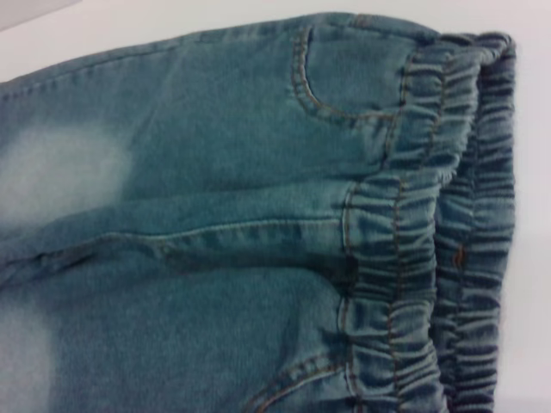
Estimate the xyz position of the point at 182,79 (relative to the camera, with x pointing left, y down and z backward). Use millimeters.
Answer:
(74, -96, -391)

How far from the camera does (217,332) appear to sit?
0.933 feet

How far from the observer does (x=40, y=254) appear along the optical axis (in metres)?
0.35

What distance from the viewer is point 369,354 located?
231 mm

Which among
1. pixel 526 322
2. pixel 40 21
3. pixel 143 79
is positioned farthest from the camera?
pixel 40 21

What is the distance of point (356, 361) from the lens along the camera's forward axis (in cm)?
23.4

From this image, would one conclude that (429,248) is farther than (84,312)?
No

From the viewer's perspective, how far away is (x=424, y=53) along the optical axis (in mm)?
285

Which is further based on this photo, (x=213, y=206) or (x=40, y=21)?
(x=40, y=21)

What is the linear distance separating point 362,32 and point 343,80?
0.105ft

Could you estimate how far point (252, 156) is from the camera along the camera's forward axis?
1.078ft

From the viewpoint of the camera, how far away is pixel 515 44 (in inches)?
10.79

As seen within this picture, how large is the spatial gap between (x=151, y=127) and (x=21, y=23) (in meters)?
0.29

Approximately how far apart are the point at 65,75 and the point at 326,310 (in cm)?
35.4

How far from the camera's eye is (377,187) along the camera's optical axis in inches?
9.97

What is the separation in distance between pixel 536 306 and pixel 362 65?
166mm

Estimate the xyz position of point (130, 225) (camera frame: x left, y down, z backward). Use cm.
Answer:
(9.3, 1.1, -32.2)
